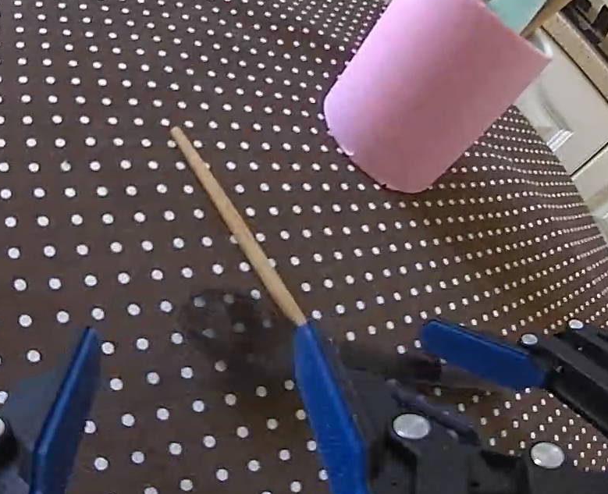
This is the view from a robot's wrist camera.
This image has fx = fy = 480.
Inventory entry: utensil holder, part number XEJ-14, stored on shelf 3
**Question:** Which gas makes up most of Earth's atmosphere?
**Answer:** Nitrogen

**Question:** How much distance separates the camera from the round polka-dot table at 5,128?
**Answer:** 0.155 metres

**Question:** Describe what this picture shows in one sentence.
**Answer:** Blue-tipped gripper fingers are near a thin tan stick on a brown surface with white dots, with a pink container holding utensils nearby.

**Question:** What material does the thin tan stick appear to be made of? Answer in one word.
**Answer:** Wood

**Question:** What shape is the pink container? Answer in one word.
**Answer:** Cylindrical

**Question:** Check the photo: how much farther is the point at 465,389 than the spot at 231,325?
**Answer:** 0.048 metres

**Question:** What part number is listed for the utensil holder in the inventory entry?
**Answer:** XEJ-14

**Question:** Estimate the camera's range to the pink utensil cup at 434,81.
**Answer:** 0.210 metres

**Question:** Which is the more faraway one, the point at 549,385 or the point at 223,172?
**Answer:** The point at 223,172

